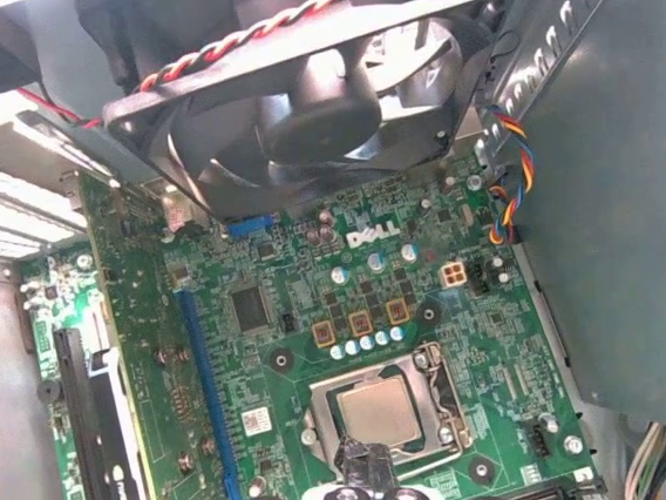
1. Order the surface at (389, 479) and the surface at (619, 288) by distance to the camera: which is closest?
a. the surface at (389, 479)
b. the surface at (619, 288)
a
2. Order the surface at (619, 204) and the surface at (414, 463) by distance to the camera: which is closest?
a. the surface at (414, 463)
b. the surface at (619, 204)
b
3. Order the surface at (300, 159) and the surface at (414, 242) by distance to the camera: which is closest?
a. the surface at (300, 159)
b. the surface at (414, 242)
a
4. Depth of the surface at (45, 306) from the viewer?
a. 24.1 centimetres
b. 52.6 centimetres
a
5. What's the spatial distance between the surface at (45, 306) and the surface at (389, 479)?
a. 10.5 centimetres
b. 14.8 centimetres
c. 20.8 centimetres
c
6. what's the real distance the surface at (300, 159) to the surface at (414, 242)
a. 35.6 centimetres
b. 15.5 centimetres
c. 10.2 centimetres
d. 23.5 centimetres
c
